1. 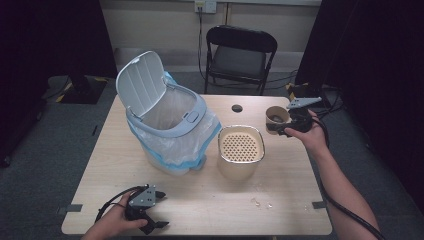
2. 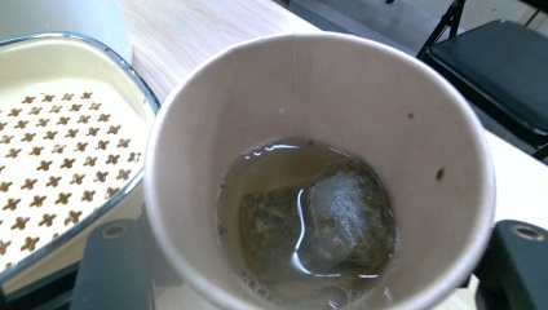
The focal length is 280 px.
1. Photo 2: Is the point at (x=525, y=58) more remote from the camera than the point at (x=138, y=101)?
Yes
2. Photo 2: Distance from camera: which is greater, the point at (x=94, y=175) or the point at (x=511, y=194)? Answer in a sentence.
Of the point at (x=94, y=175) and the point at (x=511, y=194), the more distant from the viewpoint is the point at (x=511, y=194).
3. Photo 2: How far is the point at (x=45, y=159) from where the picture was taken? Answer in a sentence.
The camera sees the point at (x=45, y=159) at a depth of 14.7 cm.
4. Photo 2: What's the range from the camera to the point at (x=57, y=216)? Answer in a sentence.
The image puts the point at (x=57, y=216) at a depth of 13.0 cm.
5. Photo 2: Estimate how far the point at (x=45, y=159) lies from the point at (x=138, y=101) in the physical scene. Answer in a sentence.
Going straight from the point at (x=138, y=101) to the point at (x=45, y=159) covers 5.8 cm.
